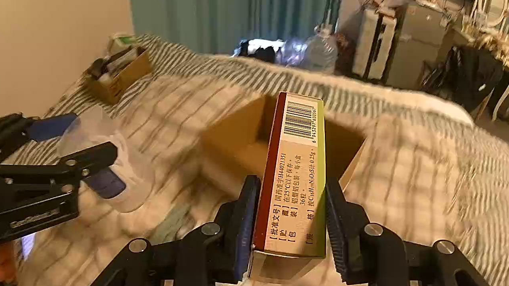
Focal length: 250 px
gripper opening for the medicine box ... 3 cm
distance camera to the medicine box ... 11 cm
